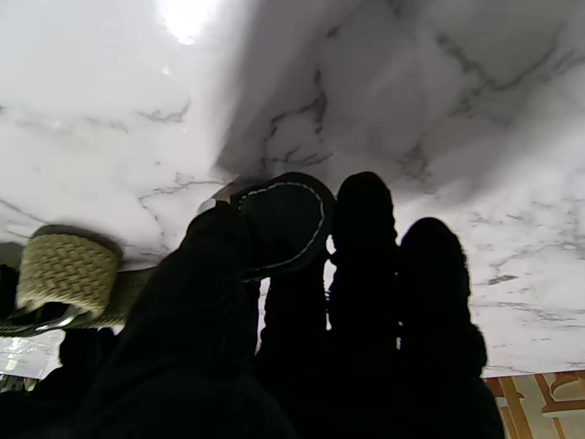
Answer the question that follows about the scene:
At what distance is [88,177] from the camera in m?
0.129

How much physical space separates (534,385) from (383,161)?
56.0cm

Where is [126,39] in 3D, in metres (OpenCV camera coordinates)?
(-0.041, -0.045, 0.084)

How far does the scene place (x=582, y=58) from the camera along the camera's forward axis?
0.082 metres

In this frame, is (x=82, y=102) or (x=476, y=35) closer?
(x=476, y=35)

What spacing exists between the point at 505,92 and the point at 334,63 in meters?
0.046

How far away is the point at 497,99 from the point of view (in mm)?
92

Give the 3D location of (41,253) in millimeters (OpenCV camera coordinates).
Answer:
(-123, 17, 159)

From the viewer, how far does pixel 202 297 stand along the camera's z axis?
6.8cm

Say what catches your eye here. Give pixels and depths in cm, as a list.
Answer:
- roll (69,275): 16.0 cm

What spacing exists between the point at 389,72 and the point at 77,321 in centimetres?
20.0

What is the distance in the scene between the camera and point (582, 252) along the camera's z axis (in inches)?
6.09

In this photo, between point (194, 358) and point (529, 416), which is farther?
point (529, 416)

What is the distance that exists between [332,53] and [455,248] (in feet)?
0.204

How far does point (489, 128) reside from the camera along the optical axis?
101 millimetres

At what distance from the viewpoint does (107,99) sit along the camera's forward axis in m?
0.099

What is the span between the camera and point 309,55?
0.085 metres

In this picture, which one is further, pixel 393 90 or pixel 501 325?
pixel 501 325
